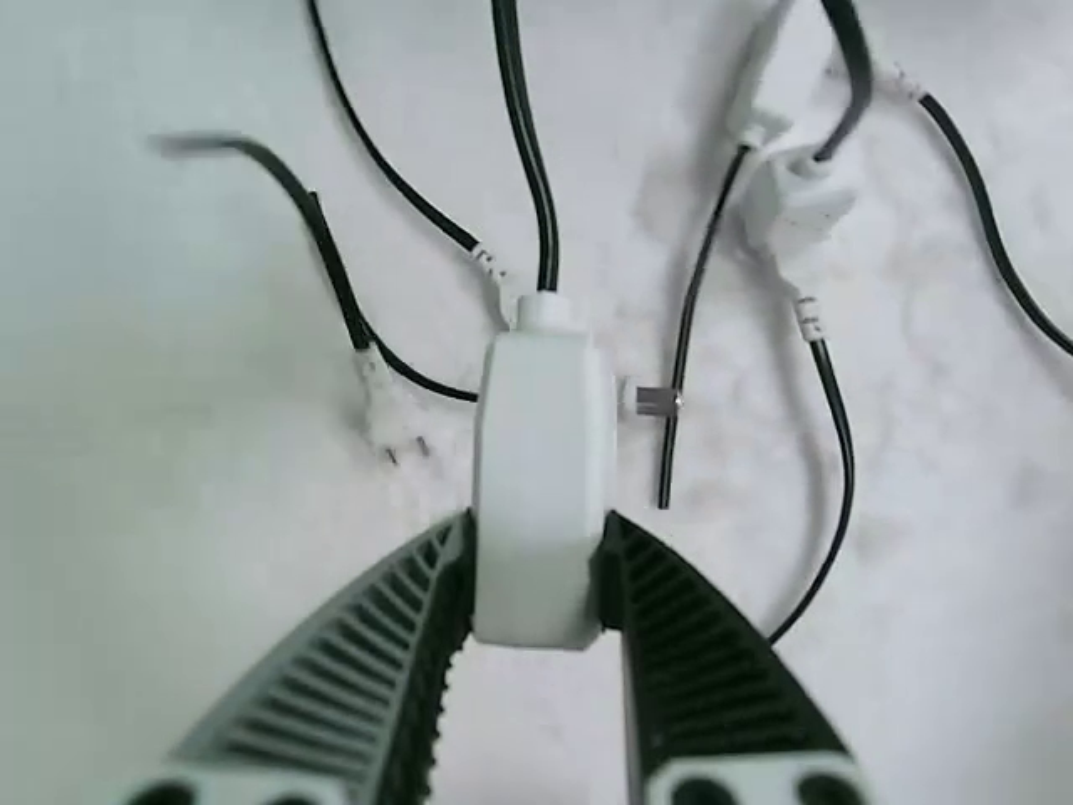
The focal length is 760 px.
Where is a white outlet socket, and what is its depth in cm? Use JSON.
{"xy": [537, 480], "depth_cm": 12.1}
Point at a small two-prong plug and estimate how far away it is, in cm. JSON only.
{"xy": [391, 420], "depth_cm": 28.0}
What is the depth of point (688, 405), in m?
0.272
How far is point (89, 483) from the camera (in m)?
0.294
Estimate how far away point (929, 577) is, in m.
0.272
